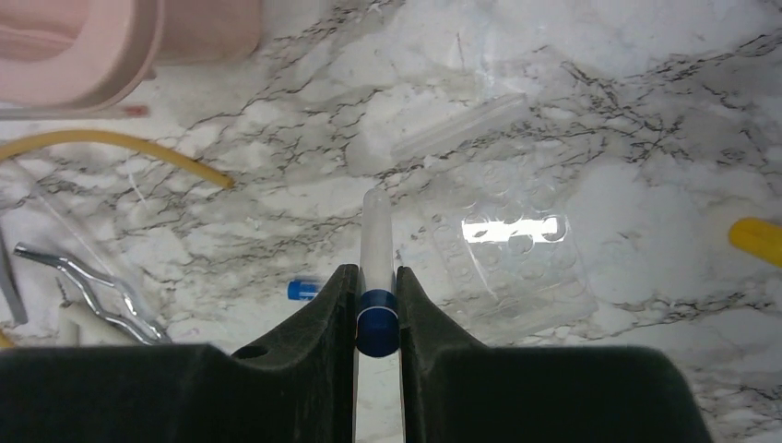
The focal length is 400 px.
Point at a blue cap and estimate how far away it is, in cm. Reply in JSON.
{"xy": [378, 320], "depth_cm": 11.9}
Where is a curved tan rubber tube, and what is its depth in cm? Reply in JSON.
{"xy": [41, 140], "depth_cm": 25.6}
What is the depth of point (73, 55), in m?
0.099
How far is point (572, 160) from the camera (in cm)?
24.2
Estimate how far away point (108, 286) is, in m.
0.285
